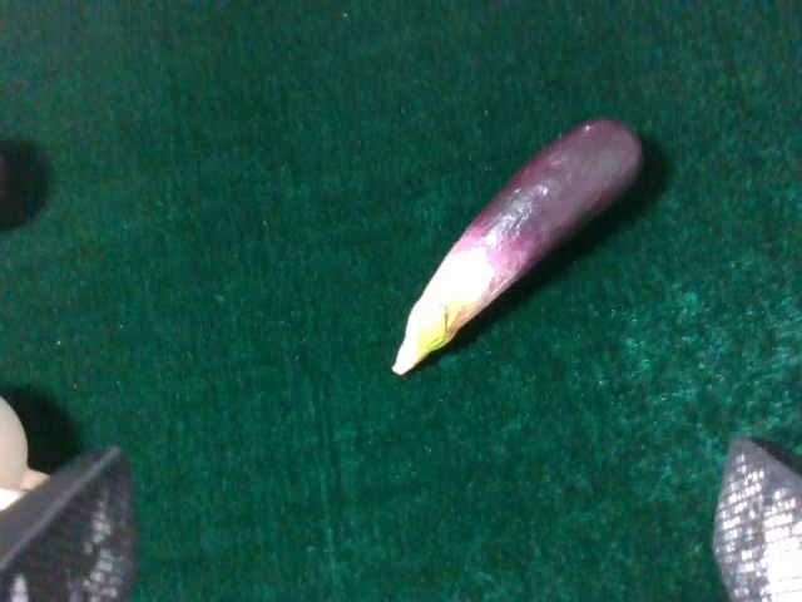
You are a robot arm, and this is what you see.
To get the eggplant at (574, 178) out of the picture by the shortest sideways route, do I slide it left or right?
Right.
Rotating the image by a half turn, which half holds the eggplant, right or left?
Left.
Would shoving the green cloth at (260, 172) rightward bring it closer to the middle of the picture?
Yes.
